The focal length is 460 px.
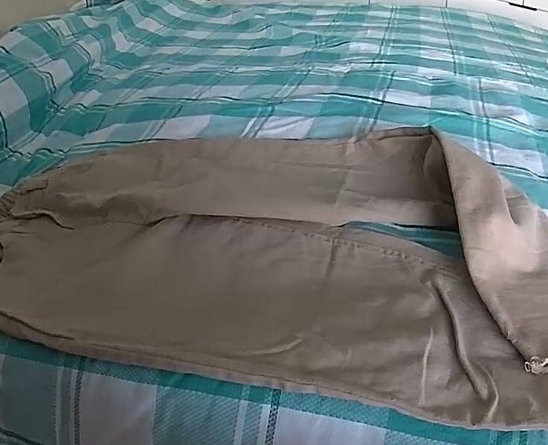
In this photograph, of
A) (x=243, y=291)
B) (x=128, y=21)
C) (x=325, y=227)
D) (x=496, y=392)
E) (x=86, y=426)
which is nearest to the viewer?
(x=496, y=392)

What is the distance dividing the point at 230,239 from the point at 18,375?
0.25m

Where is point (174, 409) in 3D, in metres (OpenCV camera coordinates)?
(-0.075, 0.132, 0.308)

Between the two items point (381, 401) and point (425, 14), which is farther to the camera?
point (425, 14)

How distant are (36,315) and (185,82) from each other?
2.245 ft

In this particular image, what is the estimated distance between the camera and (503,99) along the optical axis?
2.560 feet

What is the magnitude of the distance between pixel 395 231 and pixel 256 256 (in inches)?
5.80

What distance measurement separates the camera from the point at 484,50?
42.10 inches

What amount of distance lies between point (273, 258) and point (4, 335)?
0.903 feet

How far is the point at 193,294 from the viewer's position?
1.347 ft

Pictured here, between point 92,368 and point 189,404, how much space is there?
93 mm

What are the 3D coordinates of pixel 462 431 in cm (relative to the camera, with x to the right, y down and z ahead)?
(12.4, 13.2, 25.7)

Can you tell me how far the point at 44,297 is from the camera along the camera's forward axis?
42.0cm

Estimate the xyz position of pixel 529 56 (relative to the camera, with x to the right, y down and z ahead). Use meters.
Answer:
(0.666, -0.506, 1.063)

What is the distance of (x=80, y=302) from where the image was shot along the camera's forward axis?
1.335 feet

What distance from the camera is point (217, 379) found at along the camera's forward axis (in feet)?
1.01

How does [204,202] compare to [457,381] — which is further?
[204,202]

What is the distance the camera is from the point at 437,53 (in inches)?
40.48

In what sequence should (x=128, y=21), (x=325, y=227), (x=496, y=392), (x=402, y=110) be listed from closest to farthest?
(x=496, y=392)
(x=325, y=227)
(x=402, y=110)
(x=128, y=21)

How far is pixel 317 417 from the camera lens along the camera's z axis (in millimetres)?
284

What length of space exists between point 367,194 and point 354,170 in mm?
65

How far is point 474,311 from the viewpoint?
1.163 feet

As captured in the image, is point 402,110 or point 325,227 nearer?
point 325,227
